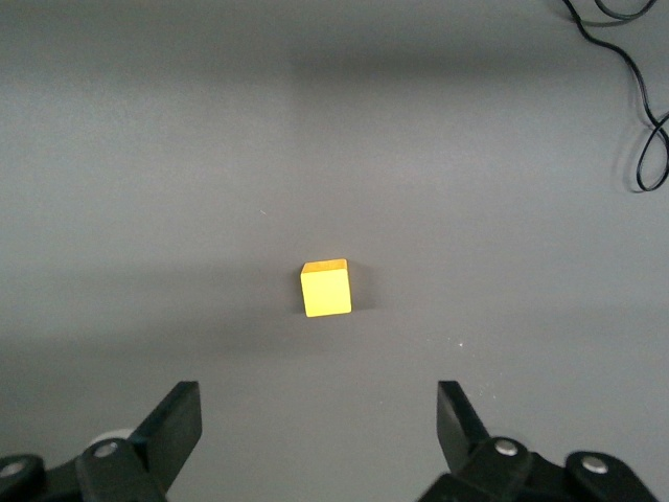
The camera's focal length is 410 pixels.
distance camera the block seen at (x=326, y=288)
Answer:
0.437 metres
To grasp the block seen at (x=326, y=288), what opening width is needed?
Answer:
0.051 metres
